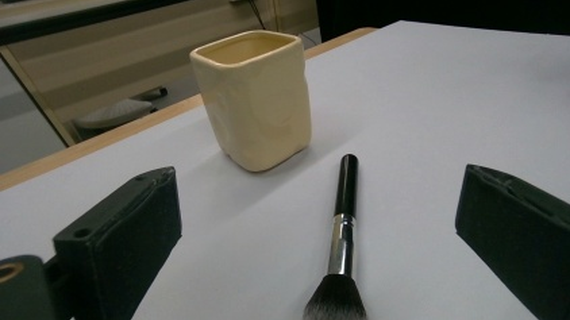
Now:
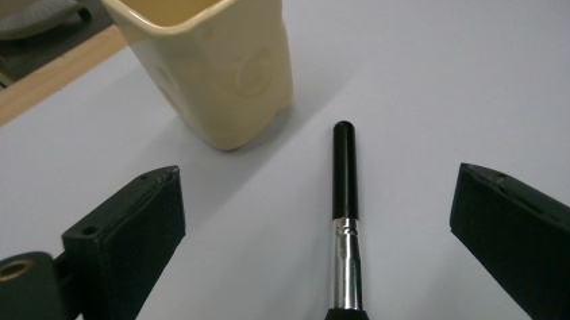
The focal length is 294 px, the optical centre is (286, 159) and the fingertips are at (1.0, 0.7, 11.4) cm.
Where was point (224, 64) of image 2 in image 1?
[263, 98]
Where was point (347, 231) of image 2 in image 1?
[343, 222]
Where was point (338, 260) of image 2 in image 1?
[334, 242]
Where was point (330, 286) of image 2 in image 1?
[325, 264]
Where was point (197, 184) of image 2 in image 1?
[226, 195]
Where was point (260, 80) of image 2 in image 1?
[286, 116]
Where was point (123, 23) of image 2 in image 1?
[200, 67]
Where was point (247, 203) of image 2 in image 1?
[265, 209]
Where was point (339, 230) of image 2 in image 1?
[337, 221]
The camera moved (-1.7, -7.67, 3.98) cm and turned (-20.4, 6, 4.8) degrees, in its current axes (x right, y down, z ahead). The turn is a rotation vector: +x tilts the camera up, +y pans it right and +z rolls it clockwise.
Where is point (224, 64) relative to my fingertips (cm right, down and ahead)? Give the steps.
Match in image 1: (263, 98)
Lens distortion: small
Corrected for the turn = (263, 98) rotated by (20.4, -6, -4.8) degrees = (214, -24)
Shift in y = -24 − 64 = -88 px
Pixels from centre = -24 − 159 = -183 px
Depth = (focal length × move down − pixels from centre × move ahead) / shift = (294 × (-7.67) − (-183) × 3.98) / (-88) = (-2254.98 − (-728.34)) / (-88) = -1526.64 / (-88) = 17.3 cm
Right of the camera = (x − centre x) × depth / focal length = (224 − 286) × 17.3 / 294 = -3.6 cm
Down from the camera = (y − centre y) × depth / focal length = (64 − 159) × 17.3 / 294 = -5.6 cm
From the fingertips = (right, down, depth) − fingertips = (-3.6, -5.6, 17.3) − (1.0, 0.7, 11.4) = (-4.6, -6.3, 5.9) cm
Would closing now pinch that exact spot? no
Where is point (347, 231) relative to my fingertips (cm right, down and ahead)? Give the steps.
Match in image 1: (343, 222)
Lens distortion: small
Corrected for the turn = (343, 222) rotated by (20.4, -6, -4.8) degrees = (311, 112)
Shift in y = 112 − 231 = -119 px
Pixels from centre = 112 − 159 = -47 px
Depth = (focal length × move down − pixels from centre × move ahead) / shift = (294 × (-7.67) − (-47) × 3.98) / (-119) = (-2254.98 − (-187.06)) / (-119) = -2067.92 / (-119) = 17.4 cm
Right of the camera = (x − centre x) × depth / focal length = (347 − 286) × 17.4 / 294 = 3.6 cm
Down from the camera = (y − centre y) × depth / focal length = (231 − 159) × 17.4 / 294 = 4.3 cm
From the fingertips = (right, down, depth) − fingertips = (3.6, 4.3, 17.4) − (1.0, 0.7, 11.4) = (2.6, 3.6, 6.0) cm
Would closing now pinch that exact spot? no
